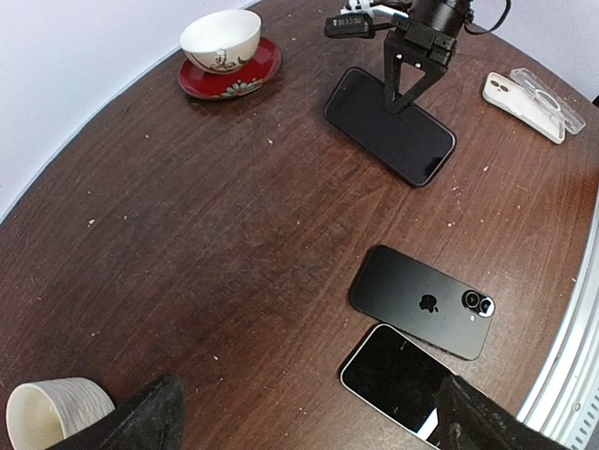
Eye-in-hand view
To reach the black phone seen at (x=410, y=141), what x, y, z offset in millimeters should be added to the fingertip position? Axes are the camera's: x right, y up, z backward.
(112, 156, -231)
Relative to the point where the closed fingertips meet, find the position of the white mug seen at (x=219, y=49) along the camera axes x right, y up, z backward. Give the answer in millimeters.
(-113, 288, -249)
